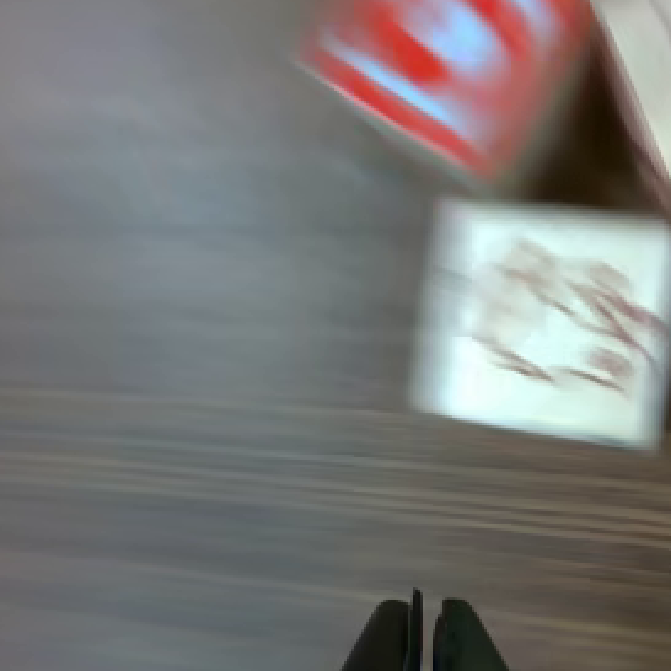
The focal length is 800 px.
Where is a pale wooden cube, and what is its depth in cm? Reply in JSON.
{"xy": [556, 281], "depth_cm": 11.2}
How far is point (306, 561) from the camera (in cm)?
15.6
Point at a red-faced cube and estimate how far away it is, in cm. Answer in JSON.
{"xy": [451, 35], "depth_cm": 11.6}
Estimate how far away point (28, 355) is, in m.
0.17
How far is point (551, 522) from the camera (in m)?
0.14
